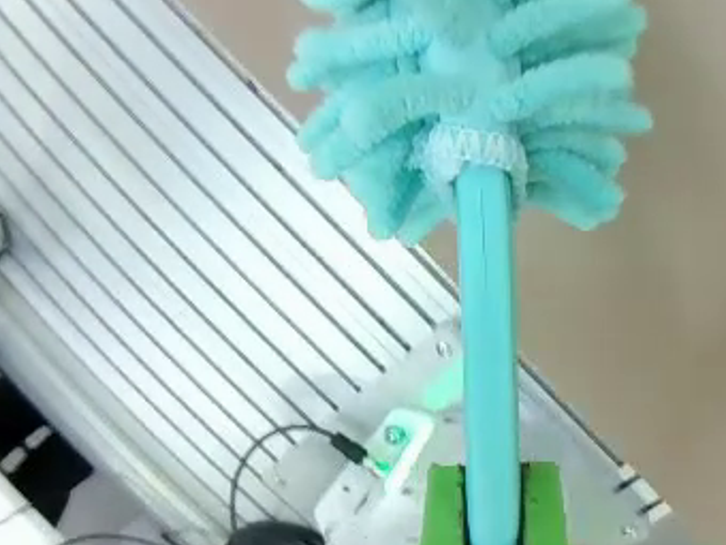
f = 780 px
The camera is separated from the point at (466, 180) by 13 centimetres.
The camera is separated from the point at (60, 11) by 58 centimetres.
The camera is separated from the point at (97, 490) by 78 centimetres.
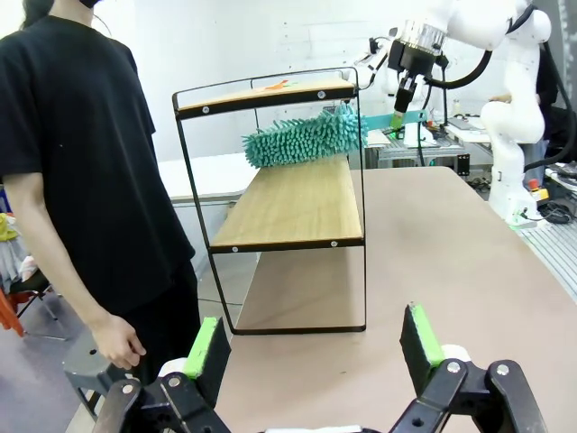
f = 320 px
The camera is separated from the point at (439, 210) by 79 centimetres.
The camera is separated from the person @ (81, 161) by 46 centimetres.
The camera is separated from the point at (108, 154) by 51 centimetres.
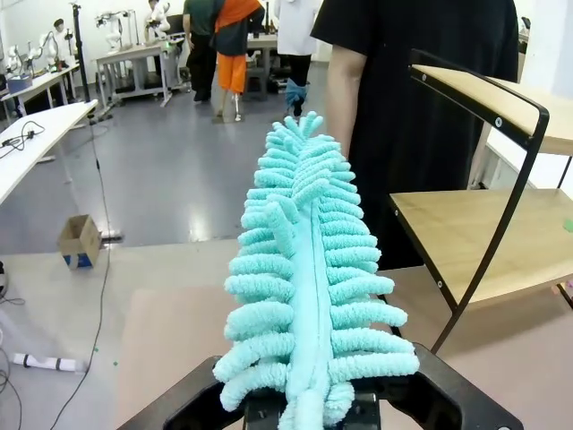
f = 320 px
The camera is separated from the point at (471, 92) by 24 centimetres.
The camera is separated from the point at (255, 139) by 296 centimetres.
The camera is separated from the point at (273, 118) by 339 centimetres.
